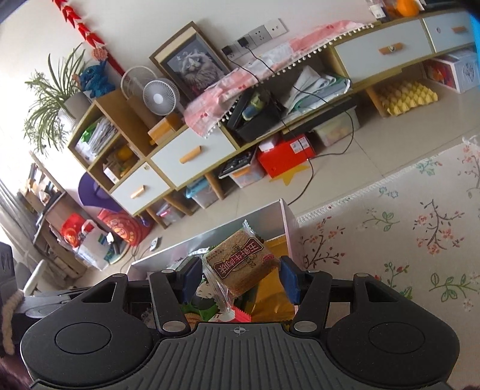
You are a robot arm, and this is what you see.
- Exceeds 1.6 cm in width: the brown square cracker packet @ (x=240, y=262)?
- Yes.
- How far is the brown square cracker packet @ (x=240, y=262) from where the picture was taken? (in centimeters)
- 13.1 cm.
- Distance from the floral rug @ (x=410, y=229) to the brown square cracker packet @ (x=240, y=262)? (in centimeters)
- 14.5 cm.
